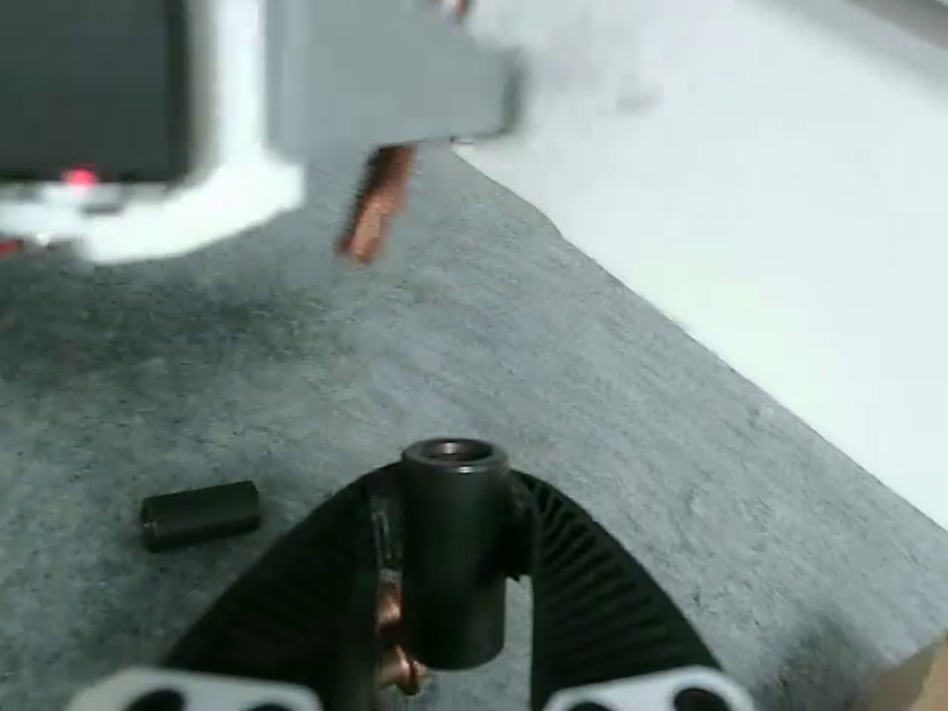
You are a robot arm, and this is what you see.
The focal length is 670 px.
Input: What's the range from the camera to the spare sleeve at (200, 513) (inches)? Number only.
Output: 8
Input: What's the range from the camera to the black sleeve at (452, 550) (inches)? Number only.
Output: 4
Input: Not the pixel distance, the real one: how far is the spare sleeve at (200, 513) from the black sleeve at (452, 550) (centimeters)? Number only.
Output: 13
